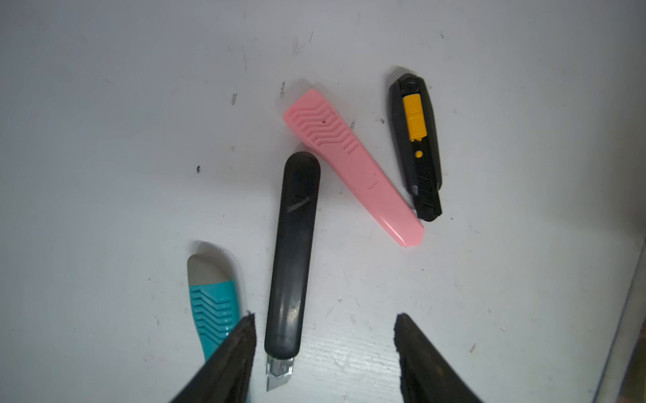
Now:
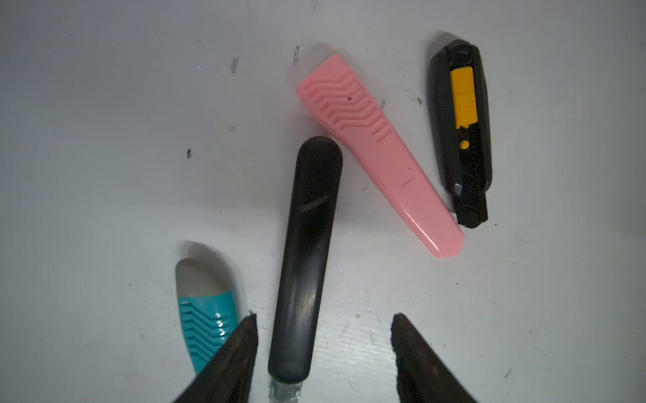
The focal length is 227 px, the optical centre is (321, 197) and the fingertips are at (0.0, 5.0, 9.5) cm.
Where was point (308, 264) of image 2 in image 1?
[295, 256]
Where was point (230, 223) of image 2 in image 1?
[231, 224]
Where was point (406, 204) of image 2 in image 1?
[374, 203]
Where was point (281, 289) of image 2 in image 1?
[273, 279]
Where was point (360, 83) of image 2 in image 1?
[332, 109]
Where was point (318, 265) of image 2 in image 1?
[304, 257]
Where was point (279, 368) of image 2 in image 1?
[273, 345]
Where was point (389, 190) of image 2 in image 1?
[359, 192]
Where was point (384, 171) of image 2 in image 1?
[354, 177]
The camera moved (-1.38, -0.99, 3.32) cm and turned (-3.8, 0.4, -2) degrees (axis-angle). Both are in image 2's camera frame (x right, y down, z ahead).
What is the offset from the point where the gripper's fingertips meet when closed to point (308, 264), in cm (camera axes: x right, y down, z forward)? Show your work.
In image 1: (295, 256)
Lens distortion: small
With the camera's turn undone = (295, 256) rotated by (3.8, -0.4, 2) degrees = (292, 239)
Shift in y = 239 - 264 = -25 px
Pixels from centre = 239 - 197 = 42 px
Depth = (focal length × move down - pixels from centre × move ahead) / shift = (227 × (-0.99) - 42 × 3.32) / (-25) = (-224.73 - 139.44) / (-25) = -364.17 / (-25) = 14.6 cm
Right of the camera ≈ -0.8 cm
Down from the camera ≈ 4.1 cm
From the fingertips = (right, down, depth) - fingertips = (-0.8, 4.1, 14.6) - (0.0, 5.0, 9.5) = (-0.8, -0.9, 5.1) cm
Between the fingers? no
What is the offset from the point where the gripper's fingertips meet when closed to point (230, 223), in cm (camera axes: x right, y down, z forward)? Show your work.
In image 1: (231, 224)
Lens distortion: small
With the camera's turn undone = (231, 224) rotated by (3.8, -0.4, 2) degrees = (229, 206)
Shift in y = 206 - 223 = -17 px
Pixels from centre = 206 - 197 = 9 px
Depth = (focal length × move down - pixels from centre × move ahead) / shift = (227 × (-0.99) - 9 × 3.32) / (-17) = (-224.73 - 29.88) / (-17) = -254.61 / (-17) = 15.0 cm
Right of the camera = (x - centre x) × depth / focal length = (230 - 321) × 15.0 / 227 = -6.0 cm
Down from the camera = (y - centre y) × depth / focal length = (223 - 197) × 15.0 / 227 = 1.7 cm
From the fingertips = (right, down, depth) - fingertips = (-6.0, 1.7, 15.0) - (0.0, 5.0, 9.5) = (-6.0, -3.3, 5.5) cm
Between the fingers? no
